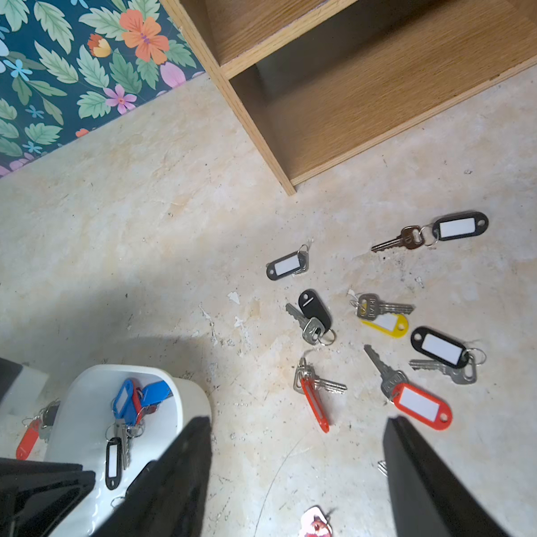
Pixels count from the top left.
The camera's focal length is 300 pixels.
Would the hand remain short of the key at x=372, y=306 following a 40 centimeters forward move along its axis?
No.
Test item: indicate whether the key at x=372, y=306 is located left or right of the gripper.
Right.
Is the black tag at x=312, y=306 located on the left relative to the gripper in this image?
No.
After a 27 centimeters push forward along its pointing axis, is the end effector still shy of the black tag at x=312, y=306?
No.
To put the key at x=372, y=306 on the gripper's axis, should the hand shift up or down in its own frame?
Down.
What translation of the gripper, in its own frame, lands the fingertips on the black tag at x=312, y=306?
2.4 centimeters right, 9.5 centimeters down, 20.5 centimeters forward.
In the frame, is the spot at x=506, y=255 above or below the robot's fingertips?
Above.
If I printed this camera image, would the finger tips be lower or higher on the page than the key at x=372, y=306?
Lower.
